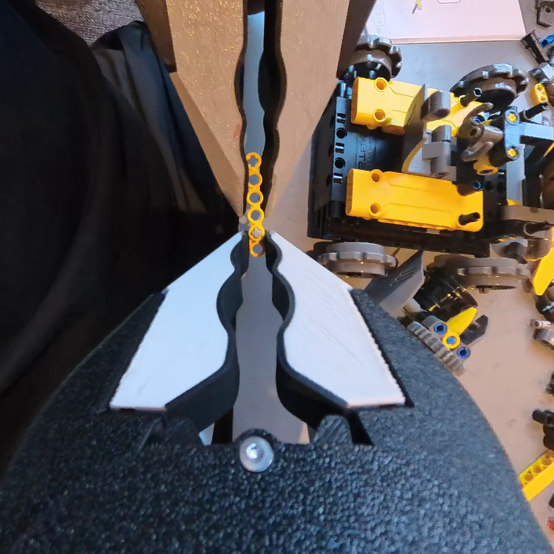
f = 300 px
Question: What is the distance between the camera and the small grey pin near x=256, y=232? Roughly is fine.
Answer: The depth is 14 cm.

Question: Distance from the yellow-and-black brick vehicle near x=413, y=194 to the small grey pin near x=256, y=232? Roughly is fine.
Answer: It comes to 8 cm.

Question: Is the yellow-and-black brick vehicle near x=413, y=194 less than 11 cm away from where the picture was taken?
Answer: no

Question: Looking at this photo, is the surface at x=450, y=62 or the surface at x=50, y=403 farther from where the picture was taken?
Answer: My answer is the surface at x=450, y=62.

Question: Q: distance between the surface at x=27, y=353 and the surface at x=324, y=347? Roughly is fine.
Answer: Somewhere around 12 cm.

